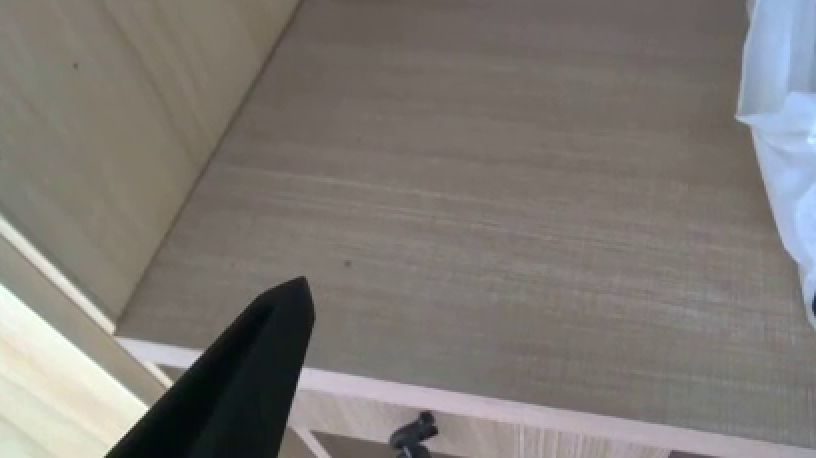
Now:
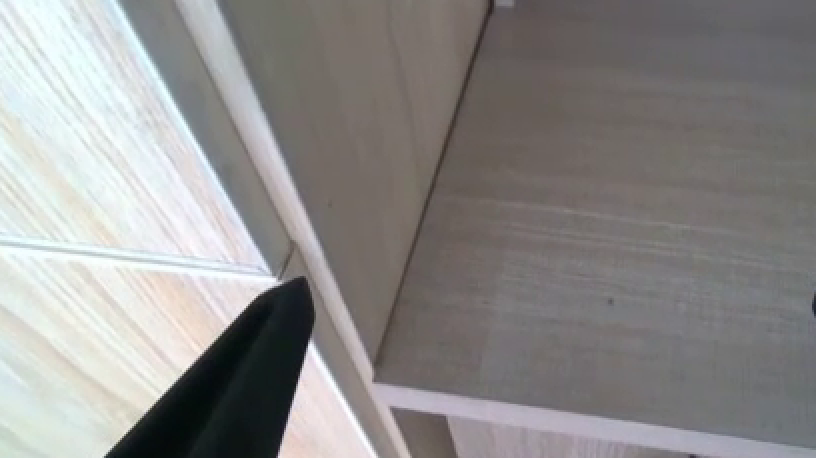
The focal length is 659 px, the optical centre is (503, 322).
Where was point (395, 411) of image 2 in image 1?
[159, 367]
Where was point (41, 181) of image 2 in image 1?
out of view
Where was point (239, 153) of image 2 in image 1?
out of view
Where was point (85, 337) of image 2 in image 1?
out of view
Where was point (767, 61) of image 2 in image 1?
[558, 40]
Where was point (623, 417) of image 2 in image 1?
[332, 367]
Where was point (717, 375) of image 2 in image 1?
[430, 330]
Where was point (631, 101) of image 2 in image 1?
[417, 78]
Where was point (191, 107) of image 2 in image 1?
out of view
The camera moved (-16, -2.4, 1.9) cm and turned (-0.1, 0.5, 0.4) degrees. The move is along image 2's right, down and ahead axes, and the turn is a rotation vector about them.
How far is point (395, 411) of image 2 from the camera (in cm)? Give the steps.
Match in image 1: (159, 367)
Lens distortion: small
With the camera's turn undone = (159, 367) rotated by (0.1, -0.5, -0.4) degrees = (152, 368)
Parallax in x = 152 − 395 = -243 px
Pixels from centre = 152 − 503 = -351 px
Depth = (focal length × move right − pixels from centre × move ahead) / parallax = (659 × (-16) − (-351) × 1.9) / (-243) = (-10544 − (-666.9)) / (-243) = -9877.1 / (-243) = 40.6 cm
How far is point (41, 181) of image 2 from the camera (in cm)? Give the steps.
Match in image 1: out of view, so can't triangulate
Depth ≈ 22.3 cm
